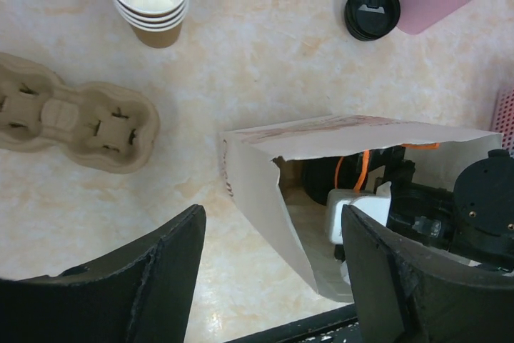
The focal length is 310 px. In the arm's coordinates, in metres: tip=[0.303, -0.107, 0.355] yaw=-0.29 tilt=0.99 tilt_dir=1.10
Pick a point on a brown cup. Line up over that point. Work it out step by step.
Brown cup: pixel (159, 39)
Going straight down, the gripper lands at: (213, 203)
Offset right in the picture ≈ -0.083 m
Offset up in the picture ≈ 0.222 m
Picture right, in the arm's axes = (cos(yaw), sin(yaw)) = (cos(-0.29), sin(-0.29)) = (0.958, -0.286)
Picture up, in the arm's axes = (-sin(yaw), cos(yaw)) = (0.286, 0.958)
Move = offset right × picture right + offset up × picture up = -0.083 × (0.958, -0.286) + 0.222 × (0.286, 0.958) = (-0.016, 0.236) m
New position = tip + move = (0.303, -0.107) + (-0.016, 0.236) = (0.287, 0.129) m
Length of the move = √((-0.016)² + 0.236²) = 0.237 m
Already lined up (within 0.02 m)? 0.237 ≥ 0.02, so no
